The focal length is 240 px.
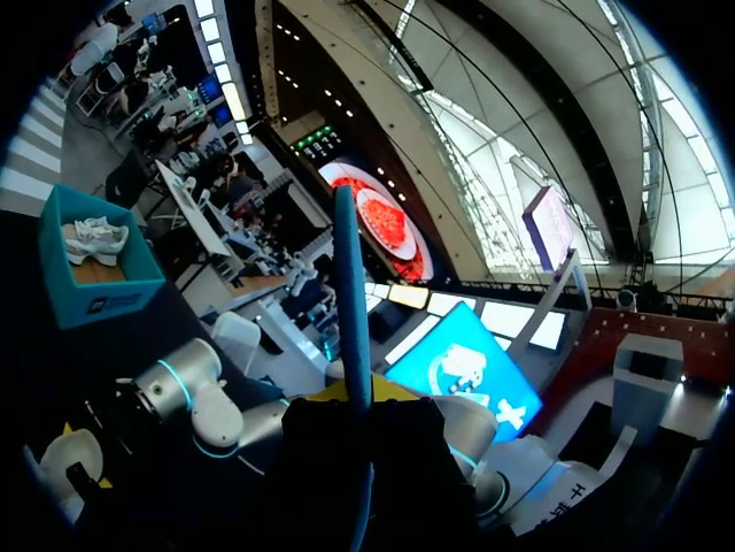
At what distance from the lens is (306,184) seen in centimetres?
668.7

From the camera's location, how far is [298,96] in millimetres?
5792

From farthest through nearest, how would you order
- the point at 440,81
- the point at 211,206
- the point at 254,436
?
1. the point at 440,81
2. the point at 211,206
3. the point at 254,436

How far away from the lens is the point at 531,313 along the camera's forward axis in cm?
274.2

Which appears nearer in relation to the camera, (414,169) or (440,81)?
(440,81)

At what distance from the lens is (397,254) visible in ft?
21.299

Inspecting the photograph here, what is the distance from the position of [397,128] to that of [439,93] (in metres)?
1.338

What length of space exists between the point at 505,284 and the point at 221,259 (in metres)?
5.312

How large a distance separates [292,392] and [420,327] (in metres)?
3.034

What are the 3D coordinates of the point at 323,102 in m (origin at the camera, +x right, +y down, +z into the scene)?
(-1.229, -5.224, 5.635)

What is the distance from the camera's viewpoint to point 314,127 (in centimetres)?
622.5

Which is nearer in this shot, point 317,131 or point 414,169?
point 414,169

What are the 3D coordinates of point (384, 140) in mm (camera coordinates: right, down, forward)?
(463, -3463, 5263)

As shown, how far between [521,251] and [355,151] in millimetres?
5155

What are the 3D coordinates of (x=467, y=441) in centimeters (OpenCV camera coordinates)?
(14.6, 22.6, 26.8)

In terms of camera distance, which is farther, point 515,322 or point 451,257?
point 451,257

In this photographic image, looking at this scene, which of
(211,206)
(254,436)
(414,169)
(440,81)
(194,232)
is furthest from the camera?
(414,169)

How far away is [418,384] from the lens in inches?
50.61

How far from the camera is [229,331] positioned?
1.159 meters

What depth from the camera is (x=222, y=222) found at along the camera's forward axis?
8.662ft

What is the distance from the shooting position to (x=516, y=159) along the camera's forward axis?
140.33 inches

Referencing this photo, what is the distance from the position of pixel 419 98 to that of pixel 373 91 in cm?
106.4

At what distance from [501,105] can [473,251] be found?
12.062ft
